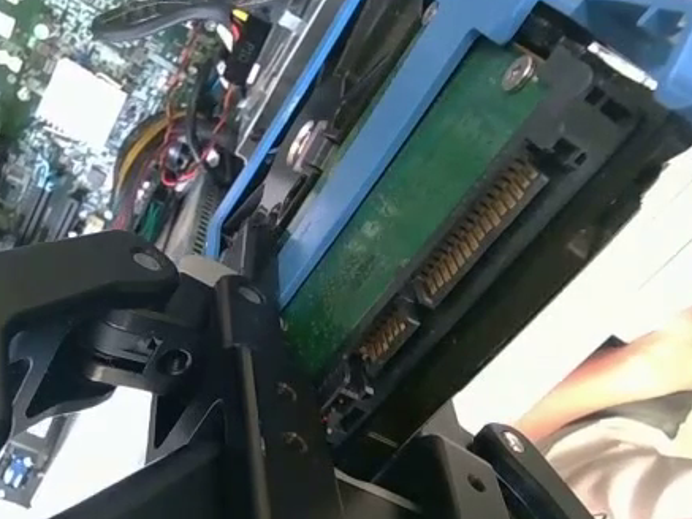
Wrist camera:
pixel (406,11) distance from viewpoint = 15 cm
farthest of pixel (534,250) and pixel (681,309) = pixel (681,309)
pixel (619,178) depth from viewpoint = 9 cm
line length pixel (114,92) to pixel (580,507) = 36 cm
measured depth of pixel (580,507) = 11 cm
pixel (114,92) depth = 39 cm
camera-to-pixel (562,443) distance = 77 cm
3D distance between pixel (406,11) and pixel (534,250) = 8 cm
